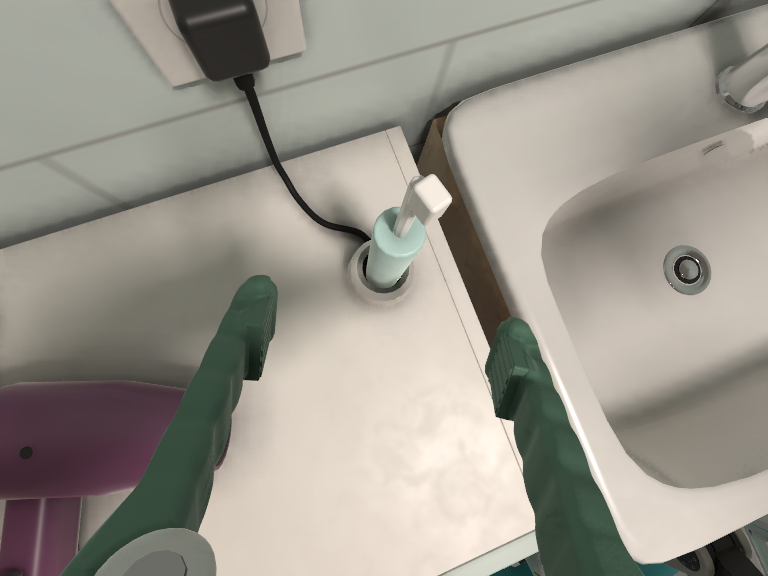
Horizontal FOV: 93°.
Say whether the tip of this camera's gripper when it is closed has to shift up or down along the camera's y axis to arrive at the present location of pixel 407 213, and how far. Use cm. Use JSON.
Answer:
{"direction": "up", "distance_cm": 5.1}

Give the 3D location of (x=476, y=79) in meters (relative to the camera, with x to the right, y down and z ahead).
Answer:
(0.086, -0.193, 0.341)

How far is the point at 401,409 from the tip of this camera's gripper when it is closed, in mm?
166

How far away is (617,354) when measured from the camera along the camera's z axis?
46.0cm

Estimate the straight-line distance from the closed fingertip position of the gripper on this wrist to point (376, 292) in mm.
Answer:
122

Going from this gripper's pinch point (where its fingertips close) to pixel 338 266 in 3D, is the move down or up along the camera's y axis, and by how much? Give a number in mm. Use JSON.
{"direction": "up", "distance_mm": 38}

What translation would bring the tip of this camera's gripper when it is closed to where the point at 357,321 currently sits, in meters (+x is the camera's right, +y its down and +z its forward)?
(-0.024, 0.010, 0.149)

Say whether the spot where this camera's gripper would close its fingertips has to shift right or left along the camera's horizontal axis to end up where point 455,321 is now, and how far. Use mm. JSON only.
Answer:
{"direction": "right", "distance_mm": 64}

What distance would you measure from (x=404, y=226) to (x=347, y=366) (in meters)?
0.18

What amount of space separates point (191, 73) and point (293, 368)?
0.22 m

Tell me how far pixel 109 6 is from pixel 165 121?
0.09 m

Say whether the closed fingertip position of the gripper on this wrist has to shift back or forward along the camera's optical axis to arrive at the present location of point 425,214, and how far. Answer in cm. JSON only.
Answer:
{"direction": "back", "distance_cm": 4.0}

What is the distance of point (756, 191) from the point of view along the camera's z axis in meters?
0.51

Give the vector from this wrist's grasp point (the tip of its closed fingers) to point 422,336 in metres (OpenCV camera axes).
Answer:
(0.034, 0.024, 0.152)

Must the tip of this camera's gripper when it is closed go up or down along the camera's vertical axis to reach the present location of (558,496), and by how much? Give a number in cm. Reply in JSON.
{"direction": "down", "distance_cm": 3.3}

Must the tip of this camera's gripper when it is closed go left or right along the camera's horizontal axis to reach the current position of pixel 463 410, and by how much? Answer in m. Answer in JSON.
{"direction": "right", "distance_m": 0.069}

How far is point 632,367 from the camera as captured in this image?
0.46 metres

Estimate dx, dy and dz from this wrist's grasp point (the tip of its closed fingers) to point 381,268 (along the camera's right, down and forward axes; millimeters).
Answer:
(-2, -31, 57)

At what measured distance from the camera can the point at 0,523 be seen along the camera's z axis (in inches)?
11.10

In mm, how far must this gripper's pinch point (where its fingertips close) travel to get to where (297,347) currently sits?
164
